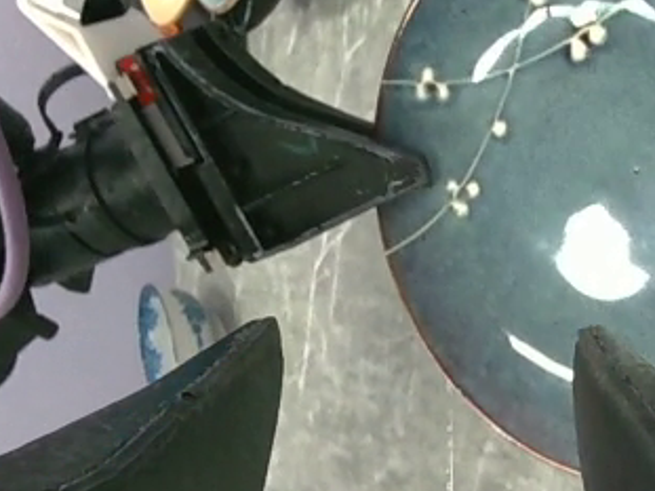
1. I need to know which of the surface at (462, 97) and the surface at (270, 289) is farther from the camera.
The surface at (270, 289).
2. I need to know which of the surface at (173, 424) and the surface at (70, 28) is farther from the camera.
The surface at (70, 28).
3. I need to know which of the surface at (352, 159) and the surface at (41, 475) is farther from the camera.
The surface at (352, 159).
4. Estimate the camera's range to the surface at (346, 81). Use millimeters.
515 mm.
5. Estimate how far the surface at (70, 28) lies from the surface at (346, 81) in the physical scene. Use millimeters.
206 mm.
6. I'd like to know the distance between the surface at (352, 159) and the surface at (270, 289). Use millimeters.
320 mm.
